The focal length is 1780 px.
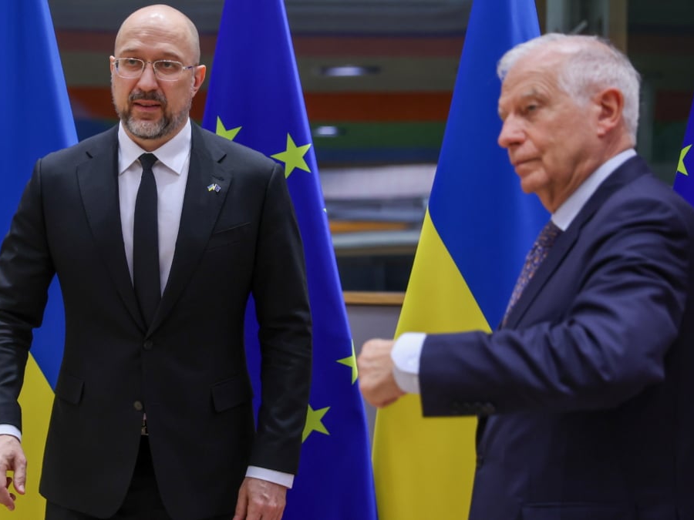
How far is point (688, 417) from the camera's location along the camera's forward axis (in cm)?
246

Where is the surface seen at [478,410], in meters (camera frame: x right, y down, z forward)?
(0.17, 0.19, 2.23)

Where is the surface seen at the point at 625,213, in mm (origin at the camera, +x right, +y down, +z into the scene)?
(369, -61, 2355)

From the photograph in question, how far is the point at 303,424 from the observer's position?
144 inches

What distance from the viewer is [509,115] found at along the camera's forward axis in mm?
2703

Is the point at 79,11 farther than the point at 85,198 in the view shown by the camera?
Yes

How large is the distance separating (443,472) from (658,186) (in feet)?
7.67

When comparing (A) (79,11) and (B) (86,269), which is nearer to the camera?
(B) (86,269)

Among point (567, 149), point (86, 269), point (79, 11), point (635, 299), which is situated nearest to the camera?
point (635, 299)

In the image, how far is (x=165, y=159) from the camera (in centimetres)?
370

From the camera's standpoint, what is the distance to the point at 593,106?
259cm

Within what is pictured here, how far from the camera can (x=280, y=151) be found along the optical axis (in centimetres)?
476

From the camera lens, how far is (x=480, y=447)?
9.06 feet

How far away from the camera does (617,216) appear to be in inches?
93.3

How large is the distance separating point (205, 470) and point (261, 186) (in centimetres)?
62

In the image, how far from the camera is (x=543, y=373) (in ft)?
7.02

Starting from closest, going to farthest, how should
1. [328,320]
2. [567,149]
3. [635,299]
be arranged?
[635,299] → [567,149] → [328,320]

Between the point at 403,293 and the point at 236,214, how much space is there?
3.78 m

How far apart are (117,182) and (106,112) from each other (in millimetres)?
3938

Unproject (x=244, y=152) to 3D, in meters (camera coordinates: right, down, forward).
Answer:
(-0.22, -0.23, 3.84)

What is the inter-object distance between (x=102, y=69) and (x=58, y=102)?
2765 millimetres

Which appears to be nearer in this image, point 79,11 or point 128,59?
point 128,59

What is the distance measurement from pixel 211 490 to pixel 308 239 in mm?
1315
